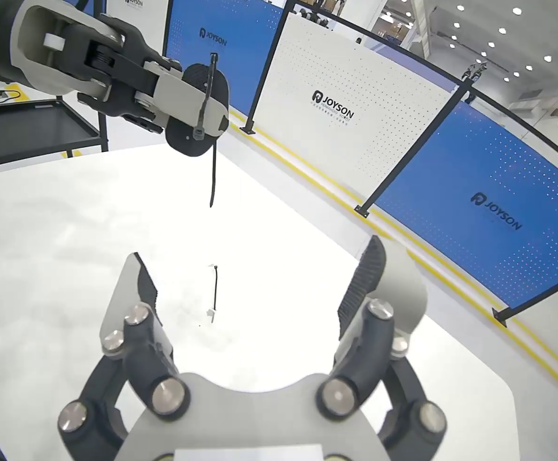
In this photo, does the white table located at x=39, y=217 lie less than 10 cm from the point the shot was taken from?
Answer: No
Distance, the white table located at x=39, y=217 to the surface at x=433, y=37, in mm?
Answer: 5604
